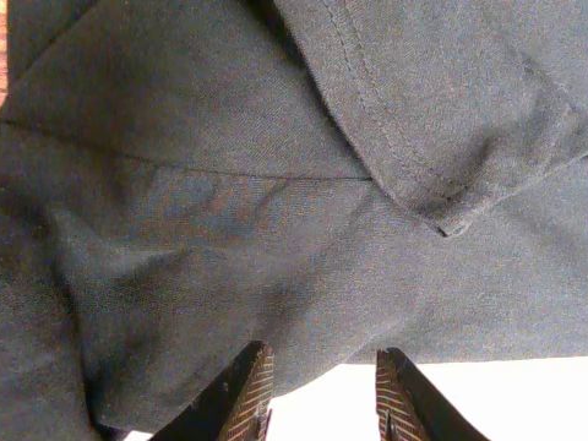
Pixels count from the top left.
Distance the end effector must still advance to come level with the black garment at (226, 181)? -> 5 centimetres along the approach axis.
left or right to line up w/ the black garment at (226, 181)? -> Left.
